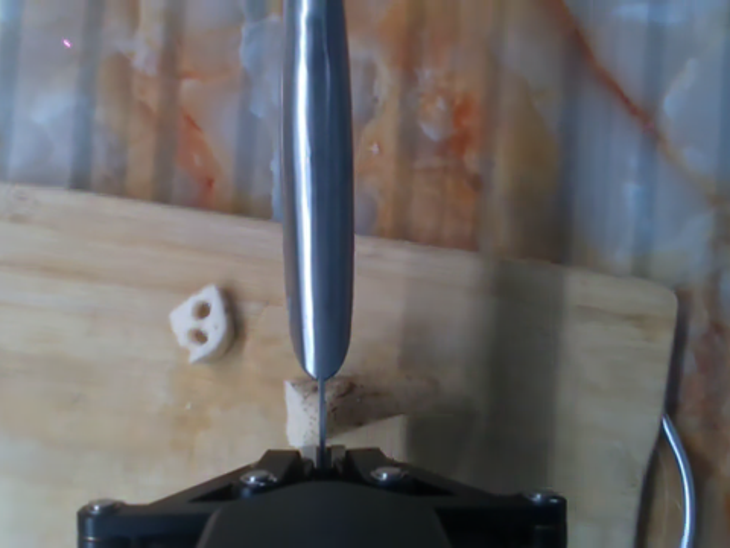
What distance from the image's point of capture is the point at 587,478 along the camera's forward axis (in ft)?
1.079

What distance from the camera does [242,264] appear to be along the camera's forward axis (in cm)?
32.1

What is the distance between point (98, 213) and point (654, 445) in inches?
11.16

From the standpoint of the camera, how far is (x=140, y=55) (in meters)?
0.339

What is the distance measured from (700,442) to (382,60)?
0.247m

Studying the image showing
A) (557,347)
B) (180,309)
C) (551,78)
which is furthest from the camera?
(551,78)

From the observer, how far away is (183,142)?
0.339 m

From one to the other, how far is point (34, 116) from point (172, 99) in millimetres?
68

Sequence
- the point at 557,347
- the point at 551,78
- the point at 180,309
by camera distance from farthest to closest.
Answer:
the point at 551,78
the point at 557,347
the point at 180,309

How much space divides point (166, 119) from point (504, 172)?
17.1cm

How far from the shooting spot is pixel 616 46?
13.96 inches

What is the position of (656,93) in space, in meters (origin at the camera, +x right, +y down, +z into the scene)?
(0.147, -0.091, 0.355)

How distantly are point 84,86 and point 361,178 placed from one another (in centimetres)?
14.5

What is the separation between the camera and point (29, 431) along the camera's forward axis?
31.1cm

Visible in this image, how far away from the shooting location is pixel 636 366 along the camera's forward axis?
13.09 inches

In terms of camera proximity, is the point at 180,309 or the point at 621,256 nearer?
the point at 180,309

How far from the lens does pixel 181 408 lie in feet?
1.038

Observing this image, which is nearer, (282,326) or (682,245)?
(282,326)

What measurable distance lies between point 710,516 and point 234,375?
243 mm

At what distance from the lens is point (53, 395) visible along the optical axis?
0.313m

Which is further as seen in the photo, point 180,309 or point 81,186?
point 81,186

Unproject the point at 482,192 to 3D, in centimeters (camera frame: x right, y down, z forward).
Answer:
(5.9, -4.1, 34.7)

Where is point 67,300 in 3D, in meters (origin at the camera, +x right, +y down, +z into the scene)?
(-0.138, 0.012, 0.315)
